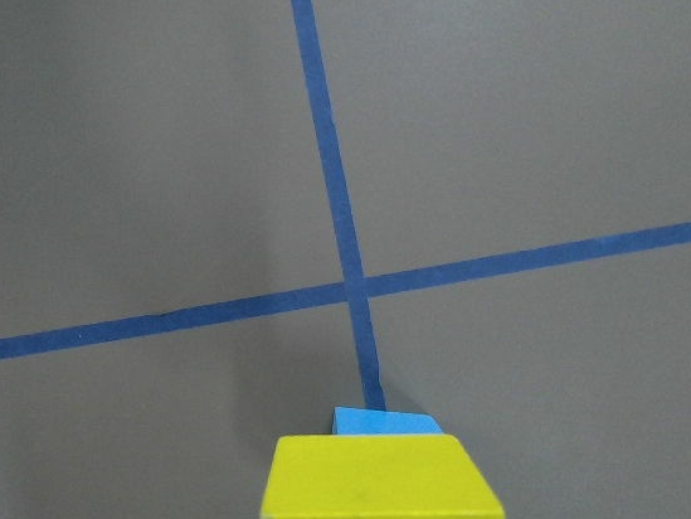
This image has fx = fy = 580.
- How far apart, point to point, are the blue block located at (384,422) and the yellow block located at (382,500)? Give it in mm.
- Around 148 millimeters.
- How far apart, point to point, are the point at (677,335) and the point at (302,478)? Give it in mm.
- Around 238 millimeters.
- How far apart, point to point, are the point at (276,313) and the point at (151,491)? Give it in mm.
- Around 107 millimeters.
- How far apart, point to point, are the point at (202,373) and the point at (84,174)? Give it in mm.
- Around 114 millimeters.
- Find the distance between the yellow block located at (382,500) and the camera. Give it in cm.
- Around 12.6 centimeters.
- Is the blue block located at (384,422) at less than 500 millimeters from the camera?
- Yes.
